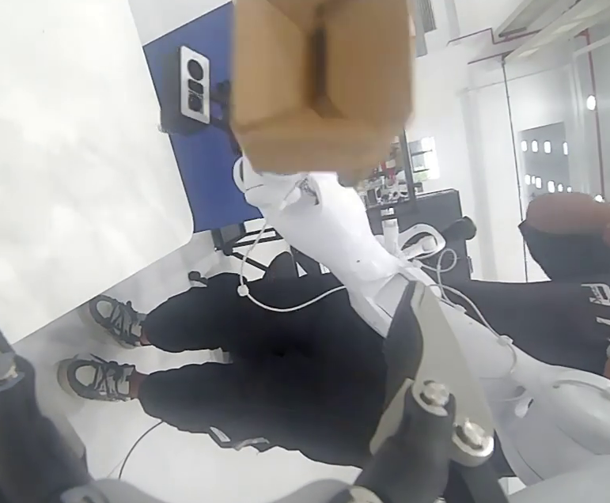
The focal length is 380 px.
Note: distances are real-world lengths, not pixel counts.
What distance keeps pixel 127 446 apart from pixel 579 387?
1409 mm

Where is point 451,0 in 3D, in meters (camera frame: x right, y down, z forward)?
(2.338, -4.040, 6.634)

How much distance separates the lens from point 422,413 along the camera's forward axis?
0.08m

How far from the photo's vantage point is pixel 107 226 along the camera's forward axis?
48.3 centimetres

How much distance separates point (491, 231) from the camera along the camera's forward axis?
6809mm

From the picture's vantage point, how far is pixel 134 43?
0.62 meters

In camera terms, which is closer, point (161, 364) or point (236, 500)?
point (161, 364)

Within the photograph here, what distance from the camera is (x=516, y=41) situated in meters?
7.03

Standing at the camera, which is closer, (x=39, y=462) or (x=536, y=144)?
(x=39, y=462)

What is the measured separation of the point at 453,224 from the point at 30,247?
3.43m

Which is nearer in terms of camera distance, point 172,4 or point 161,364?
point 161,364

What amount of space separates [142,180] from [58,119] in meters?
0.17

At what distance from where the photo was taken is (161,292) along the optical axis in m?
1.66

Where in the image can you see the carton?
(320,64)

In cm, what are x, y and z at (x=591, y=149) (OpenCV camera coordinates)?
(432.0, -153.7, 653.2)

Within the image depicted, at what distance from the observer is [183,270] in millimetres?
1871

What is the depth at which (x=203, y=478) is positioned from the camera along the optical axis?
1742 millimetres

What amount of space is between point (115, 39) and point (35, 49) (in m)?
0.19
